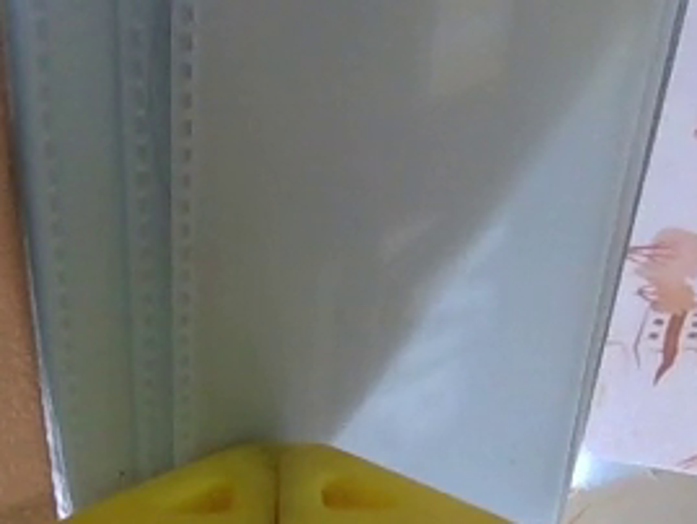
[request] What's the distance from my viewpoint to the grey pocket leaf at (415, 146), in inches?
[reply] Around 3.5 inches.
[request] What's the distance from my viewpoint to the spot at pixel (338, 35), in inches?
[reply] Around 3.0 inches.
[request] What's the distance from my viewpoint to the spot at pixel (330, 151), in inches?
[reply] Around 3.2 inches.
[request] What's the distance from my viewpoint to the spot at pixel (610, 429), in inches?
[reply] Around 5.4 inches.
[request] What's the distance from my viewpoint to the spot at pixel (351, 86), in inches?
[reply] Around 3.1 inches.
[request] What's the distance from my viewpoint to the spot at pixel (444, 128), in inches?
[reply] Around 3.5 inches.
